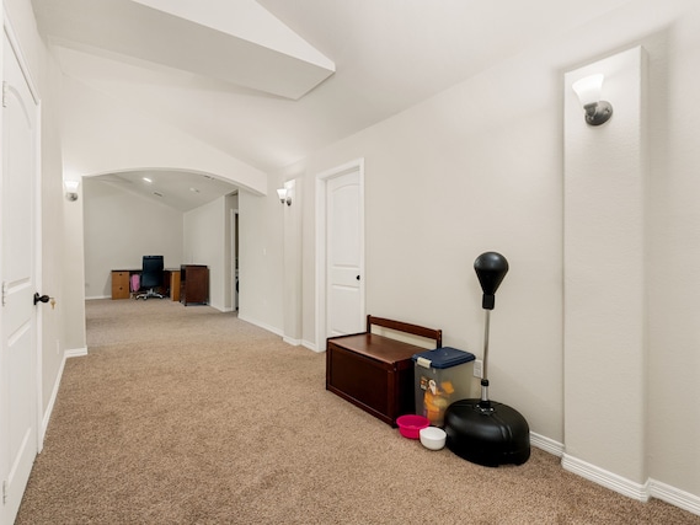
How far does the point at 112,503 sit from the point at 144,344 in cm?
347

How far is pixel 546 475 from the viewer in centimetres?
198

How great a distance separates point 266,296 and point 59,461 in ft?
12.9

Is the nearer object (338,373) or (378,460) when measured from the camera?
(378,460)

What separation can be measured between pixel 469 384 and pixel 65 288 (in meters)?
4.56

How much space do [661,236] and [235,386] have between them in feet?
10.3

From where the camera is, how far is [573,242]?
78.8 inches

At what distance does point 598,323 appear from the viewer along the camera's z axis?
1917mm

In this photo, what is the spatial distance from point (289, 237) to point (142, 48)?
8.32ft

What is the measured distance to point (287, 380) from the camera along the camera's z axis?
3428 mm

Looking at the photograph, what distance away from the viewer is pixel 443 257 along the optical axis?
2.81 meters

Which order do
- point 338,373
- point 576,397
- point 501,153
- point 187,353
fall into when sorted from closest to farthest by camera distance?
point 576,397, point 501,153, point 338,373, point 187,353

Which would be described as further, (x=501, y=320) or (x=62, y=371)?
(x=62, y=371)

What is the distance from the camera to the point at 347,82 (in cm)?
308

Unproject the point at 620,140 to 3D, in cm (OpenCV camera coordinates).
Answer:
(130, -59, 183)

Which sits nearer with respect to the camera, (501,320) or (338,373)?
(501,320)

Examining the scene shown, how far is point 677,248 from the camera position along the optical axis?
1754mm

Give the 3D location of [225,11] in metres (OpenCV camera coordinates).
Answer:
(-0.88, -1.78, 2.58)

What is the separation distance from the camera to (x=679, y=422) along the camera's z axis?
69.4 inches

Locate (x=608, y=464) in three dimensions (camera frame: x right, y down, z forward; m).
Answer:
(1.28, 1.00, 1.89)

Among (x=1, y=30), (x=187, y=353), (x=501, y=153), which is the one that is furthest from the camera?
(x=187, y=353)

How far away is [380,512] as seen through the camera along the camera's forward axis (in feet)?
5.48

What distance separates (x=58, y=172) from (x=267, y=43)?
2.15 metres
